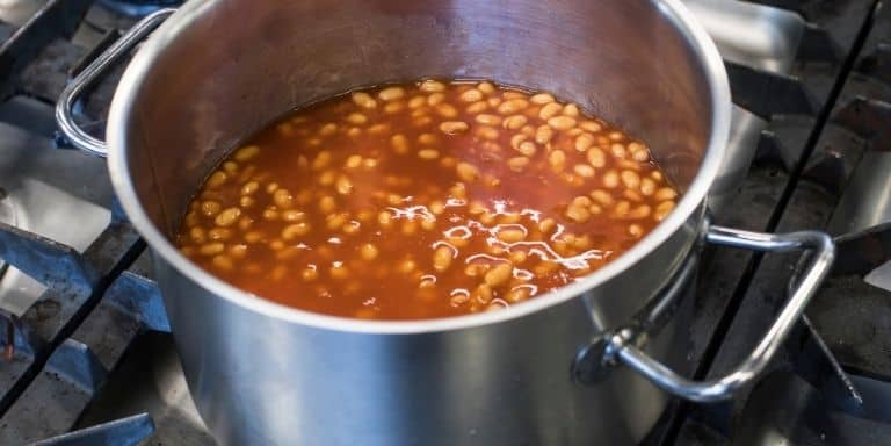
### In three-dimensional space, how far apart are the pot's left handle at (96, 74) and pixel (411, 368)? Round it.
Approximately 23 centimetres.

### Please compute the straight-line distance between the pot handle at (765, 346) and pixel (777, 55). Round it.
I'd say 34 centimetres.

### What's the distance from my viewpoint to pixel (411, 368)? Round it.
I'd say 58 centimetres.

